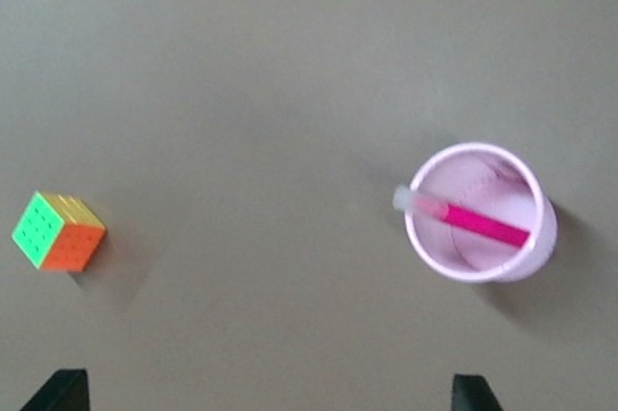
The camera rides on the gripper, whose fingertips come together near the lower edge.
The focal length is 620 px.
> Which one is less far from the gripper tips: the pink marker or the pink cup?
the pink marker
